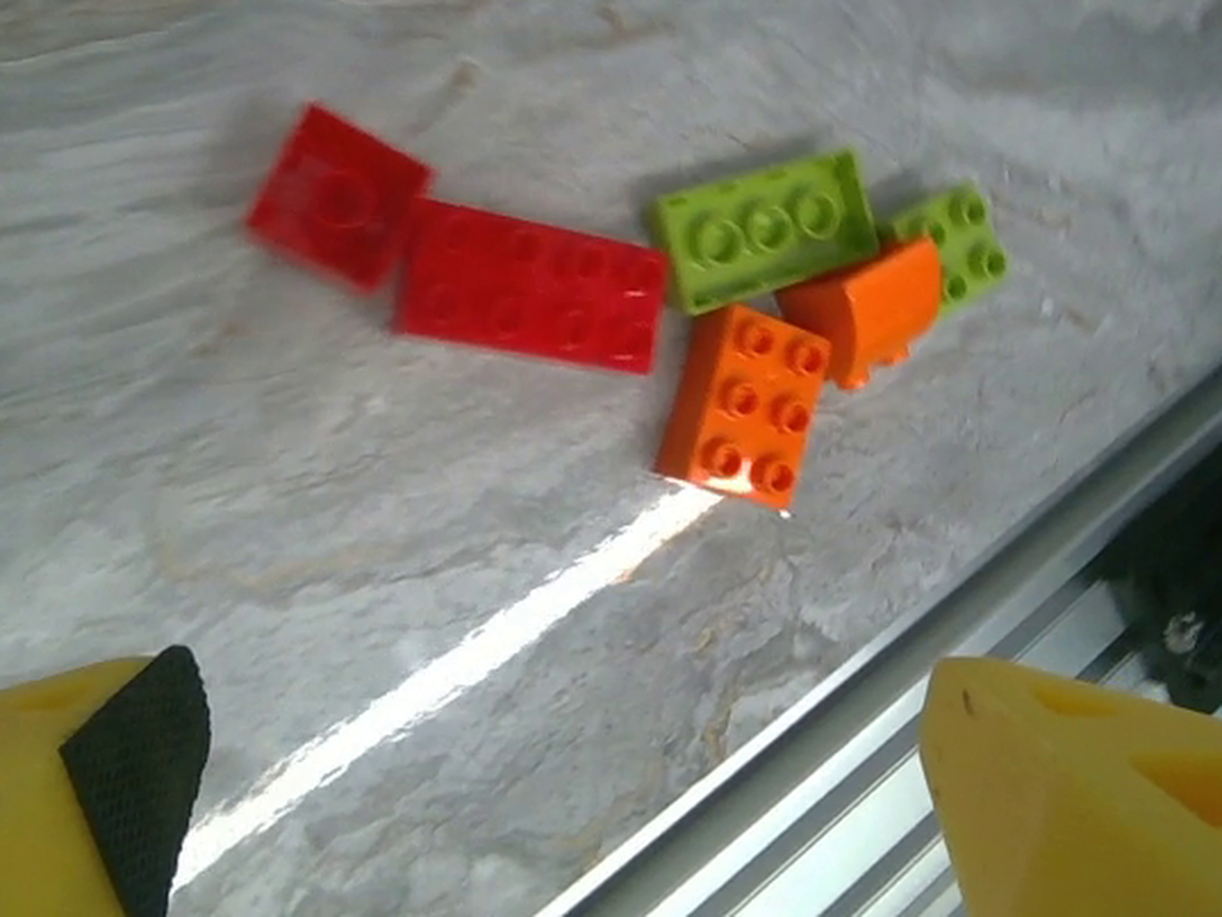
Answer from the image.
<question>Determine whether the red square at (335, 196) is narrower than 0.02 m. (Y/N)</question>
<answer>N</answer>
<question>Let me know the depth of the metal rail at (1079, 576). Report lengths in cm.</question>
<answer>29.6 cm</answer>
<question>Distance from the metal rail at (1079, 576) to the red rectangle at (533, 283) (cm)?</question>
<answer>21.9 cm</answer>
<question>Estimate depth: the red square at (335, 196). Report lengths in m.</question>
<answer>0.194 m</answer>
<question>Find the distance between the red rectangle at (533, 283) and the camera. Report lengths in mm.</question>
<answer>212 mm</answer>
